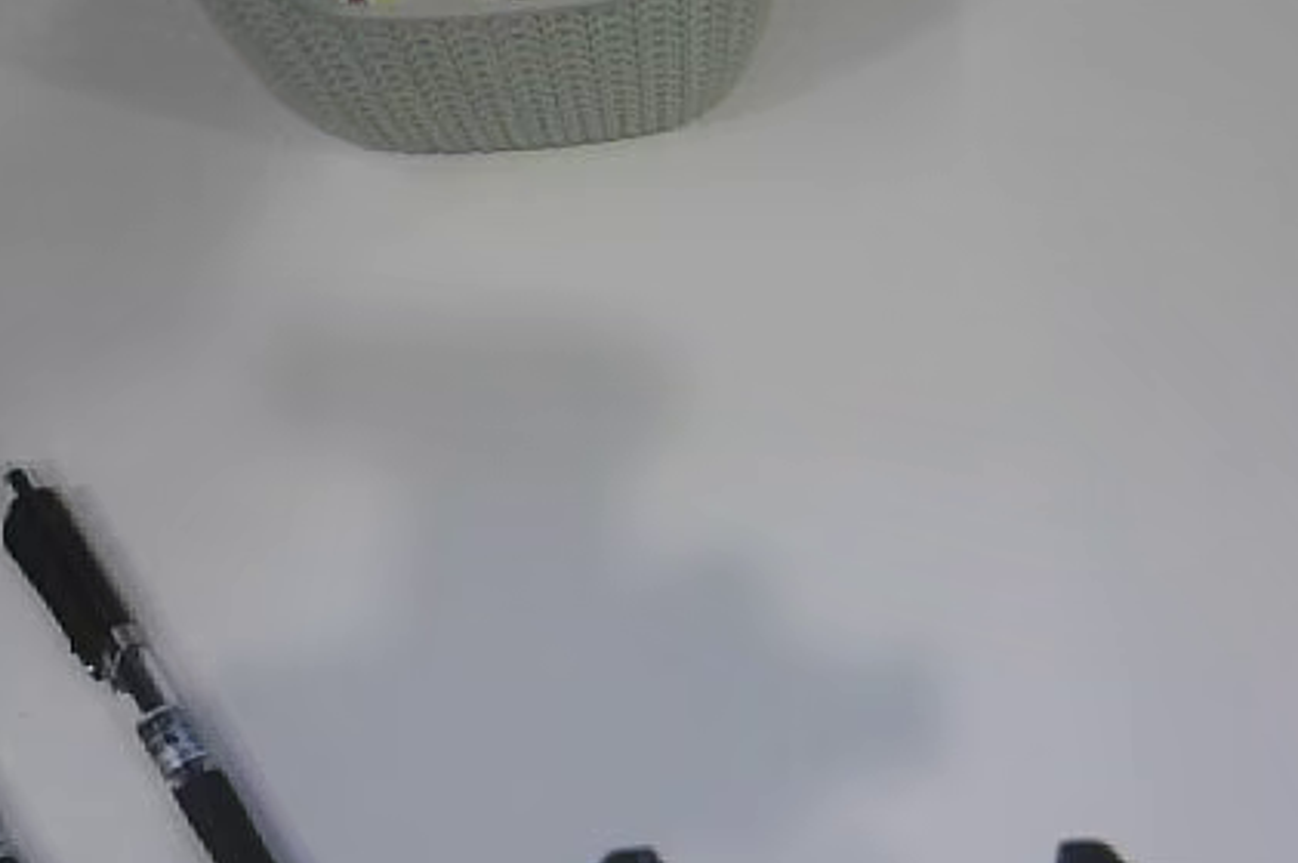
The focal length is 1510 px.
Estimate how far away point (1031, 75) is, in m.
0.431
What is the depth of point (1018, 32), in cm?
43.5
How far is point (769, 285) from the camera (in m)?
0.408
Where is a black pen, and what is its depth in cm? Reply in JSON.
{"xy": [44, 540], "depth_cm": 36.7}
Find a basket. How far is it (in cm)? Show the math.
Location: (627, 60)
Endpoints: (217, 23), (763, 23)
Apparent size = 763 - 217 = 546 px
True size ≈ 12.8 cm
Distance from the camera = focal length × true size / apparent size = 1510 × 12.8 / 546 = 35.4 cm
